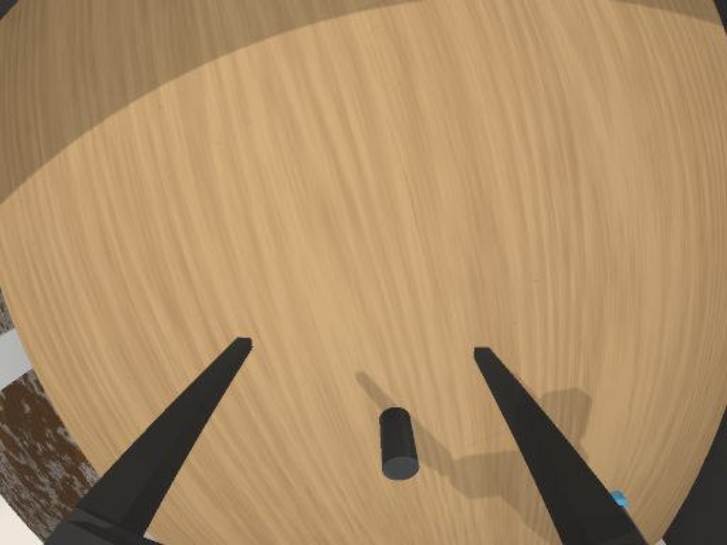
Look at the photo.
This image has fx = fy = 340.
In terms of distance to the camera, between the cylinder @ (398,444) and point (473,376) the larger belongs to point (473,376).
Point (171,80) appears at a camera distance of 19.5 cm.
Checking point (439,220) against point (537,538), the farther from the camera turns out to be point (537,538).
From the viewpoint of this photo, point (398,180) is 21.5 cm away.
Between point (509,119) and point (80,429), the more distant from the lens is point (80,429).
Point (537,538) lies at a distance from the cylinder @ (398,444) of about 34.5 cm.
